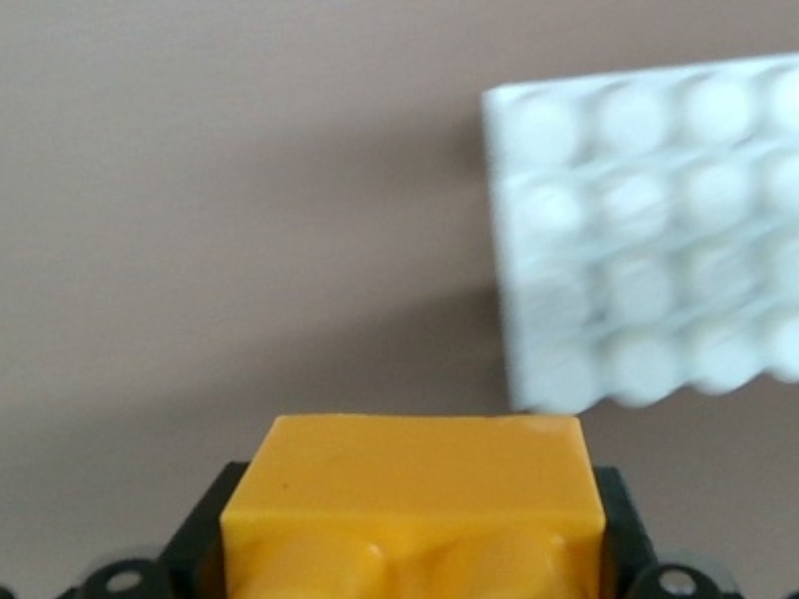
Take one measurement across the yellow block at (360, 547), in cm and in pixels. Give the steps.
Real span: about 6.1 cm
Opposite edges: (224, 547), (600, 547)
Span in the image = 600 - 224 = 376 px
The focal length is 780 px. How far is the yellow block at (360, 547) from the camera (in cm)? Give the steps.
Depth = focal length * real span / span in the image = 780 * 6.1 / 376 = 12.7 cm
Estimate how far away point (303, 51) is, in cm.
27.2
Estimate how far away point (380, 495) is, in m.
0.13
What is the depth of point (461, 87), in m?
0.28
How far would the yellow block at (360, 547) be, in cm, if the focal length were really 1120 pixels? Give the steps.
Depth = focal length * real span / span in the image = 1120 * 6.1 / 376 = 18.2 cm
